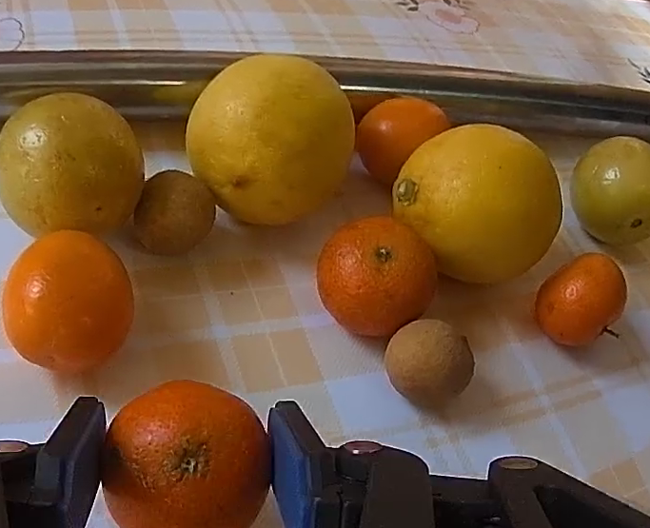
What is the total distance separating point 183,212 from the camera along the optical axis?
215 millimetres

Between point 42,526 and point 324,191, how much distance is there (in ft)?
0.517

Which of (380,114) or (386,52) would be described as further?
(386,52)

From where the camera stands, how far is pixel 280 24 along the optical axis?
34.6 centimetres

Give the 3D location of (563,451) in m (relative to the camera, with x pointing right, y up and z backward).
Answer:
(0.083, -0.062, -0.227)

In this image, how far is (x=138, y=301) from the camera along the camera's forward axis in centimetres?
21.2

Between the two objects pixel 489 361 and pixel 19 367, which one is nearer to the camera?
pixel 19 367

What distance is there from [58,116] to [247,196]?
6.3 cm

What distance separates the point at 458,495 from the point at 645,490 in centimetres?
16.6

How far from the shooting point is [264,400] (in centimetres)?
20.5

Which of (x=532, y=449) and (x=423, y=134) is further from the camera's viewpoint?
(x=423, y=134)

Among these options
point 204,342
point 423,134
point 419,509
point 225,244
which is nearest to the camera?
point 419,509

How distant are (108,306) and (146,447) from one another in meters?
0.065

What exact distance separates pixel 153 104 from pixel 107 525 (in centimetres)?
15.0

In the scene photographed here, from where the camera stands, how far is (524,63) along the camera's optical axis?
399 mm

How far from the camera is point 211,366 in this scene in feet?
0.676

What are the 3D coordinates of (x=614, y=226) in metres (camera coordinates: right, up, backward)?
(0.125, 0.015, -0.287)

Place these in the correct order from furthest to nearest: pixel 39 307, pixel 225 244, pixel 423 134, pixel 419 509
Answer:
1. pixel 423 134
2. pixel 225 244
3. pixel 39 307
4. pixel 419 509

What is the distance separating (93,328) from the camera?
6.95 inches

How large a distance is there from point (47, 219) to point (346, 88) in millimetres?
135

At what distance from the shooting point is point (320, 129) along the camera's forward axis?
0.730 feet

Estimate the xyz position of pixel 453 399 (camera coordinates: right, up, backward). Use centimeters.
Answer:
(4.0, -4.1, -21.5)

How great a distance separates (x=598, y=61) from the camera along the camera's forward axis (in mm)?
439
